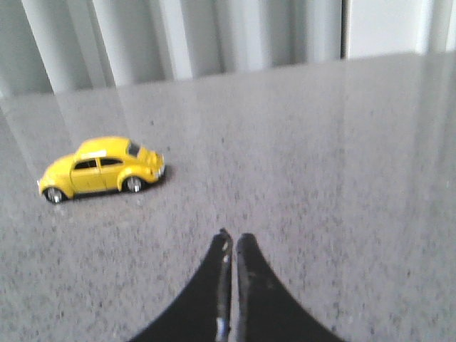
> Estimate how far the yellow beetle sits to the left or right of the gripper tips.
left by 10.3 centimetres
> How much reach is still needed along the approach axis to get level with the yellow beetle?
about 18.4 centimetres
